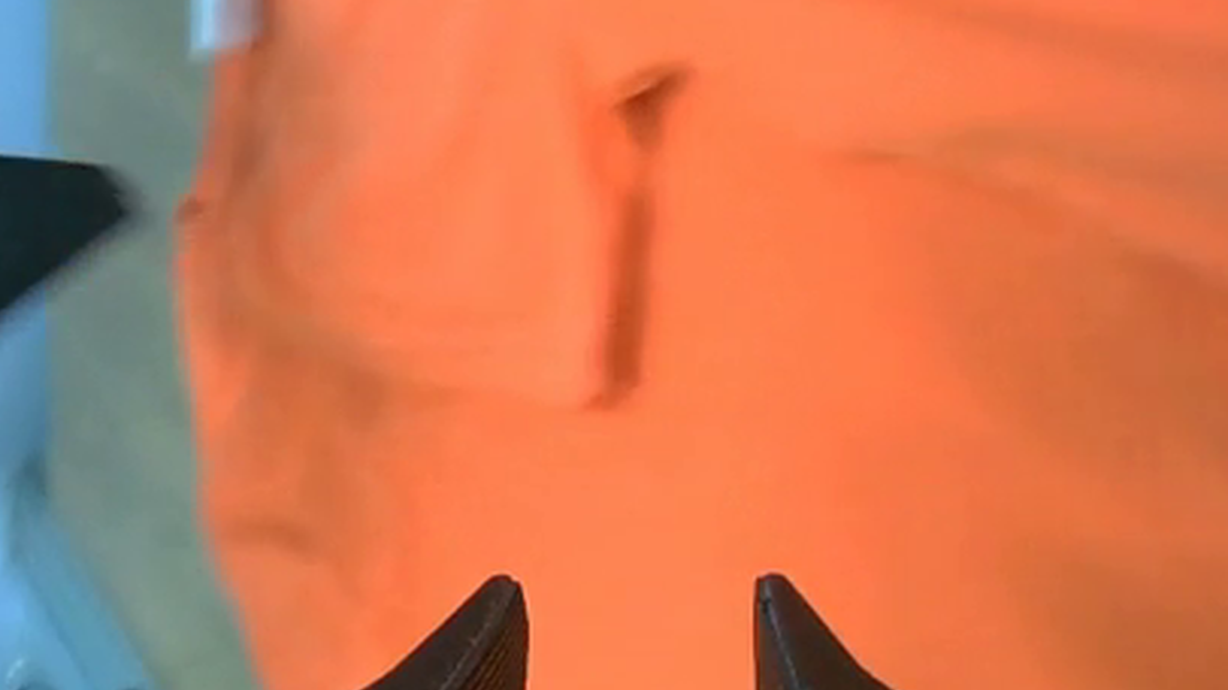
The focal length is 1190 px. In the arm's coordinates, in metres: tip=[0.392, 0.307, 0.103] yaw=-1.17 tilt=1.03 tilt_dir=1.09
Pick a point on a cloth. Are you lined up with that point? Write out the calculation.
Cloth: pixel (1129, 180)
Where the gripper would land if lowered vertically: (1001, 504)
Error right in the image ≈ 0.023 m
Error up in the image ≈ 0.053 m
Image right, in the arm's axes = (cos(yaw), sin(yaw)) = (cos(-1.17), sin(-1.17)) = (0.390, -0.921)
Image up, in the arm's axes = (-sin(yaw), cos(yaw)) = (0.921, 0.390)
Move = error right * image right + error up * image up = 0.023 * (0.390, -0.921) + 0.053 * (0.921, 0.390) = (0.058, -0.001) m
Target = tip + move = (0.392, 0.307) + (0.058, -0.001) = (0.450, 0.306) m
Distance to move = sqrt(0.058^2 + (-0.001)^2) = 0.058 m
Lined up (within 0.02 m)? 0.058 >= 0.02, so no
